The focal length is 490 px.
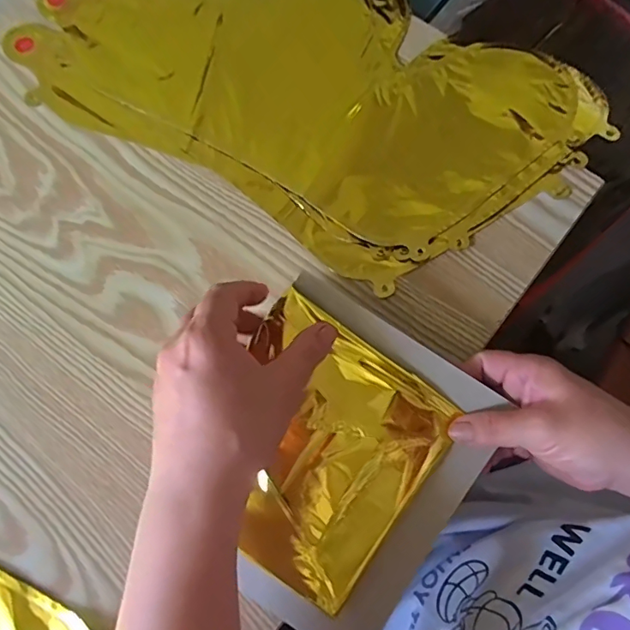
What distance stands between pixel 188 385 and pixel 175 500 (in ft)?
0.182

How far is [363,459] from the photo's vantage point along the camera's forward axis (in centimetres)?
30.0

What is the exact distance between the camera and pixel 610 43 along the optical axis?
756 millimetres

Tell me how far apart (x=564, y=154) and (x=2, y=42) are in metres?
0.477

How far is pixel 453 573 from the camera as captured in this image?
33.2cm

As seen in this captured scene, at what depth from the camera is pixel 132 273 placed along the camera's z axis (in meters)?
0.383

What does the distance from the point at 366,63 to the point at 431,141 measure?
92mm

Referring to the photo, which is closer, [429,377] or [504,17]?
[429,377]

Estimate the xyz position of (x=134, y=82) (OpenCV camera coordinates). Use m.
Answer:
(-0.146, -0.187, 0.444)

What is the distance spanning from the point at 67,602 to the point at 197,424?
17.8cm

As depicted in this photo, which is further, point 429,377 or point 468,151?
point 468,151

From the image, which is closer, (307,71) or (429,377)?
(429,377)

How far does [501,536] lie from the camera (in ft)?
1.094

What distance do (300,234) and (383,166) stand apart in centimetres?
8.4

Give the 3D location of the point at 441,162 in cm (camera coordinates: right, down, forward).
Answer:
(9.9, -11.5, 38.7)

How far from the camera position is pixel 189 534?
0.696 feet

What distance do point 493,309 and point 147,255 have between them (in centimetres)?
26.0

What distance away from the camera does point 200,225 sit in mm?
393

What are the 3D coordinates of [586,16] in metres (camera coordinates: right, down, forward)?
(0.408, -0.439, 0.755)

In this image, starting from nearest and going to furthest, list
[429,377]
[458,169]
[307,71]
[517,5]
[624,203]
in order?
[429,377], [458,169], [307,71], [624,203], [517,5]

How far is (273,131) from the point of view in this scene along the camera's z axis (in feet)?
1.355

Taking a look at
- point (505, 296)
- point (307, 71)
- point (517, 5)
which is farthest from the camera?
point (517, 5)

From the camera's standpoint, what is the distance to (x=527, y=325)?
113.8 cm
